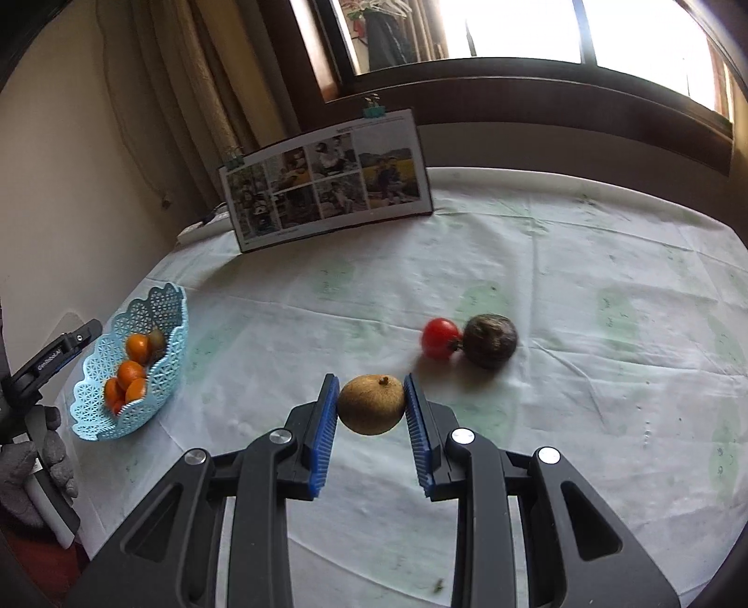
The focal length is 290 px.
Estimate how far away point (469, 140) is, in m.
0.574
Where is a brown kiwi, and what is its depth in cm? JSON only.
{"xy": [372, 405], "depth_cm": 10.5}
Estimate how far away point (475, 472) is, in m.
0.061
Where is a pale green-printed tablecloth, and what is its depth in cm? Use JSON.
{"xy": [538, 262], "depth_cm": 23.8}
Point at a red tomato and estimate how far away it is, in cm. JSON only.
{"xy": [440, 338], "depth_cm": 18.5}
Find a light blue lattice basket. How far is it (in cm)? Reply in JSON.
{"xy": [161, 384], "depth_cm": 19.1}
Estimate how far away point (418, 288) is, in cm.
25.4
